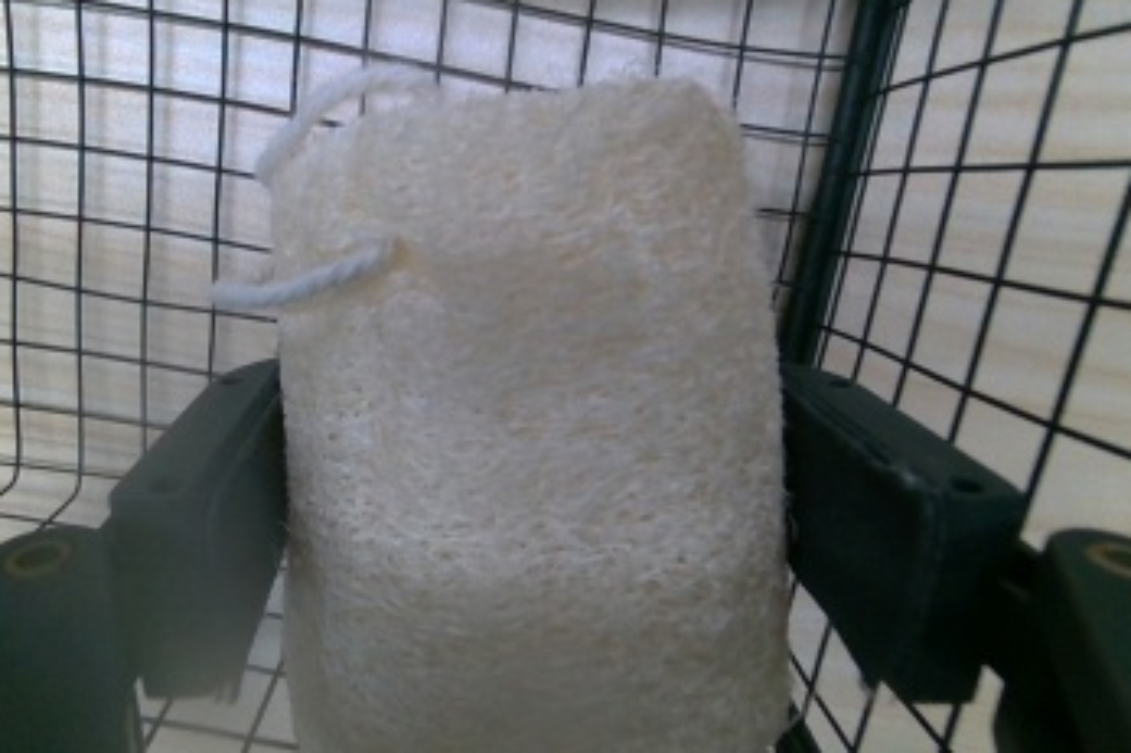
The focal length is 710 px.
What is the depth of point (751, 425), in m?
0.074
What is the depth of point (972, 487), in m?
0.066
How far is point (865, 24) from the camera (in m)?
0.118
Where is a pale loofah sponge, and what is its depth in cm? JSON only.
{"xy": [532, 383], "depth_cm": 7.1}
